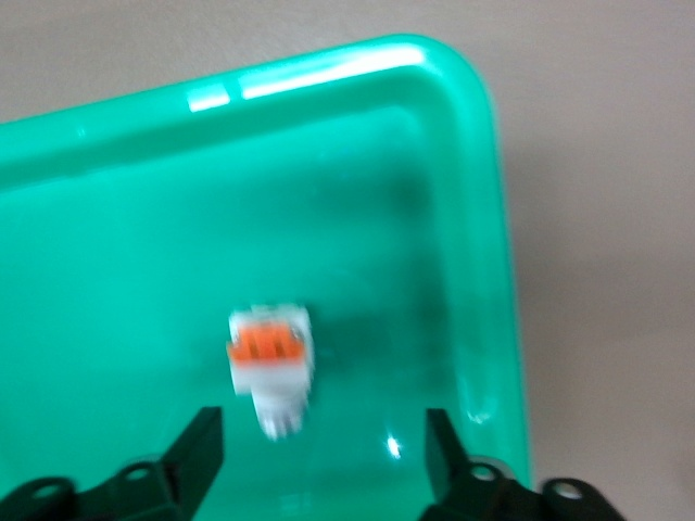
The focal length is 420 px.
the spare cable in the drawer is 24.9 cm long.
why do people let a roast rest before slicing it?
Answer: resting helps the meat hold on to its juices when you cut it.
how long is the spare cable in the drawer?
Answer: the spare cable is 24.9 cm long.
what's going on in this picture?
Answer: a small white plastic part with an orange piece on it sits in a shiny green tray, with two black gripper fingers reaching in from the bottom edge.
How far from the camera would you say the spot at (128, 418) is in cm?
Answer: 25.0
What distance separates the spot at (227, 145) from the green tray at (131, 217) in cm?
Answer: 6.2
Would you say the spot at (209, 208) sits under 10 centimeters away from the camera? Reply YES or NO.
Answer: NO
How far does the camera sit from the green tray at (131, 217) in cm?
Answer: 21.0
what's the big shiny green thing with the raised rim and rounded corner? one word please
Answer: tray
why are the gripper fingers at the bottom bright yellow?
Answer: they're actually black
